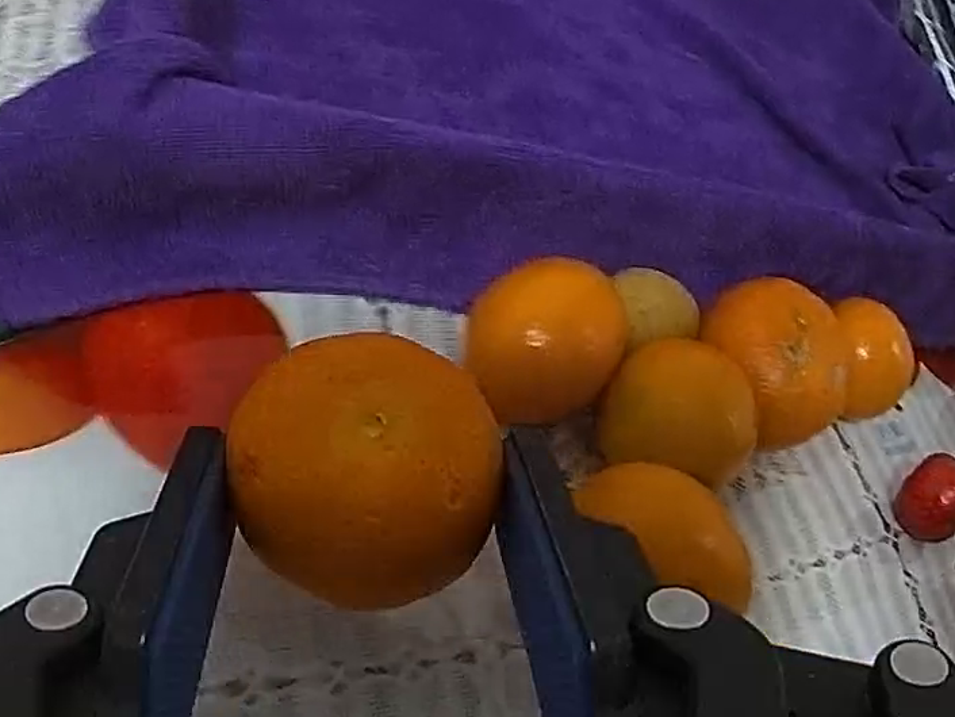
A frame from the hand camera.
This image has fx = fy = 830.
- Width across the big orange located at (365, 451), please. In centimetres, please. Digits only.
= 3.7
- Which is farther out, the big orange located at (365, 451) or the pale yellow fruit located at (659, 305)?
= pale yellow fruit
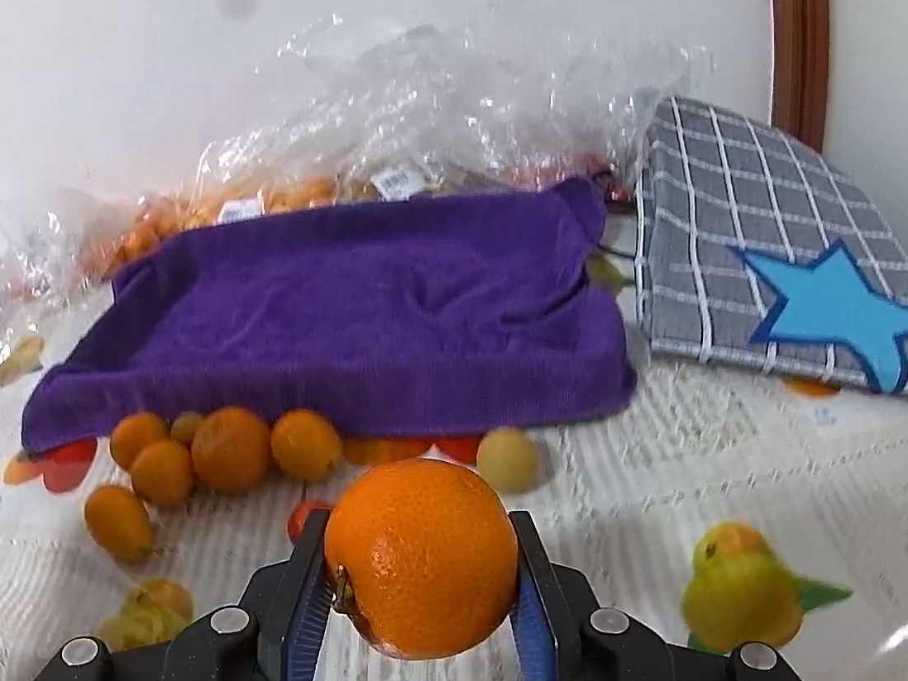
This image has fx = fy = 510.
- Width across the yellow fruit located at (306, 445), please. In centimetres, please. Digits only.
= 3.5
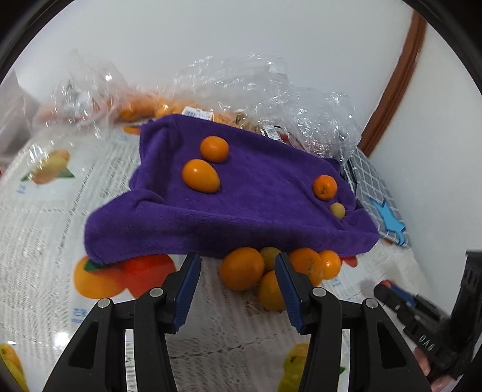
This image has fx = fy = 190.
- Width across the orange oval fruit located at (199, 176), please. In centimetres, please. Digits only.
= 4.2
